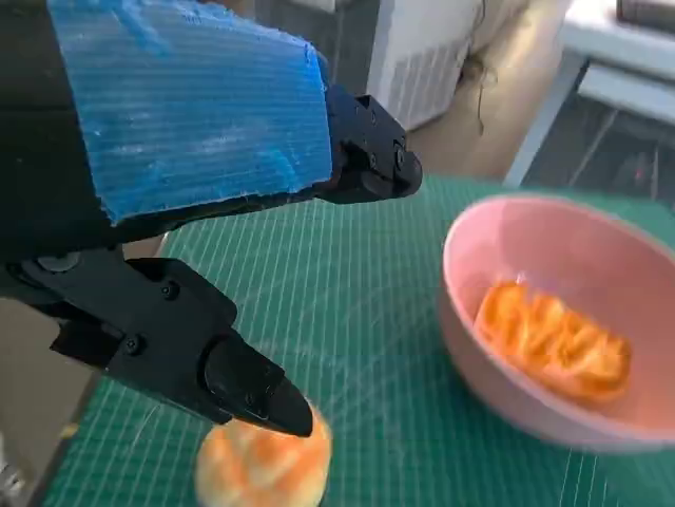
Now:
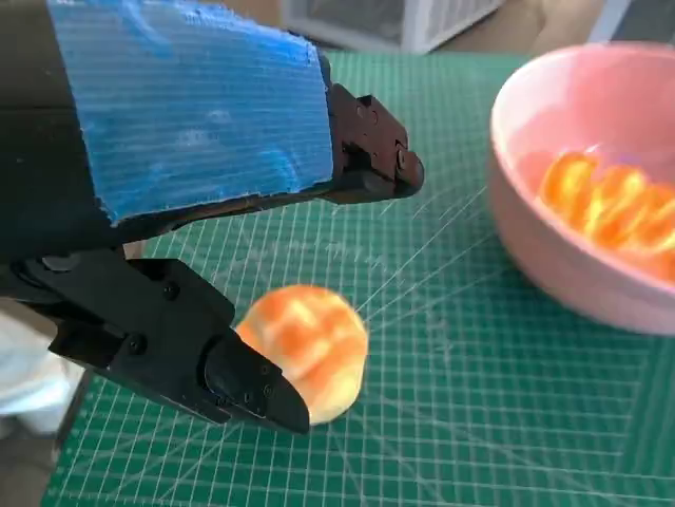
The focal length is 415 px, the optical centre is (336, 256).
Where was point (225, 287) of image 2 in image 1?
hidden
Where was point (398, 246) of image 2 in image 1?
[359, 351]
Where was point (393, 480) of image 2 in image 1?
out of view
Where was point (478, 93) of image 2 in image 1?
[430, 211]
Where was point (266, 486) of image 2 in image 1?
out of view
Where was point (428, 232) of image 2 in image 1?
[386, 340]
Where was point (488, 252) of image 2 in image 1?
[437, 361]
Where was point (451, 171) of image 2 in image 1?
[407, 282]
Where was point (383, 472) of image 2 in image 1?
out of view
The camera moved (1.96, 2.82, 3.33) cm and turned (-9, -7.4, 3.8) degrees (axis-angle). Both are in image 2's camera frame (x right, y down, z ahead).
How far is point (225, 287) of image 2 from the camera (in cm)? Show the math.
In image 1: hidden, so can't triangulate
Depth ≈ 28.0 cm
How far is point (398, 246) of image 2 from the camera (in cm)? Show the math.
In image 1: (359, 351)
Lens distortion: small
Without the rotation = (359, 351) rotated by (9, 7.4, -3.8) degrees = (416, 282)
Disparity in y = 282 - 246 = 36 px
Pixels from centre = 282 - 256 = 26 px
Depth = (focal length * move down - pixels from centre * move ahead) / disparity = (415 * 2.82 - 26 * 3.33) / 36 = (1170.3 - 86.58) / 36 = 1083.72 / 36 = 30.1 cm
